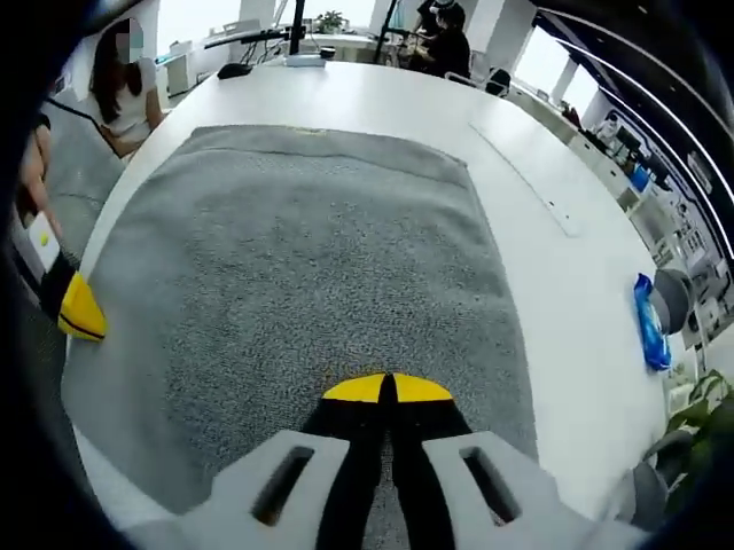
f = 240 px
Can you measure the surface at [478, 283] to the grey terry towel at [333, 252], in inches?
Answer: Roughly 4.1 inches.
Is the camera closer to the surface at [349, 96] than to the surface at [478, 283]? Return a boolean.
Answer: False
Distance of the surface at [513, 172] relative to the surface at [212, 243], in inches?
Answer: Roughly 14.5 inches.
